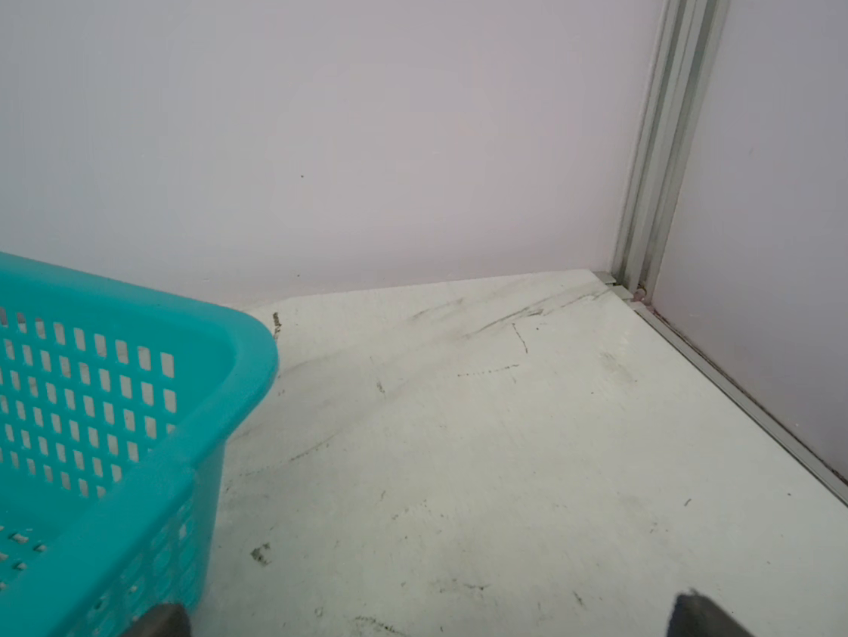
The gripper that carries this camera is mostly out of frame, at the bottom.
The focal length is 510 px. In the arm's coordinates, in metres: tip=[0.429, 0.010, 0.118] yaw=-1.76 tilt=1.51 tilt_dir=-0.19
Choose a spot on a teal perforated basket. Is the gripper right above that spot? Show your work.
Teal perforated basket: at (212, 445)
Going straight down, the gripper lands: below the picture
Error right in the picture ≈ -0.053 m
Error up in the picture ≈ 0.045 m
Picture right, in the arm's axes = (cos(yaw), sin(yaw)) = (cos(-1.76), sin(-1.76)) = (-0.188, -0.982)
Picture up, in the arm's axes = (-sin(yaw), cos(yaw)) = (0.982, -0.188)
Move = error right × picture right + error up × picture up = -0.053 × (-0.188, -0.982) + 0.045 × (0.982, -0.188) = (0.054, 0.044) m
Target = tip + move = (0.429, 0.010) + (0.054, 0.044) = (0.483, 0.054) m
Length of the move = √(0.054² + 0.044²) = 0.070 m
Lined up (within 0.02 m)? 0.070 ≥ 0.02, so no
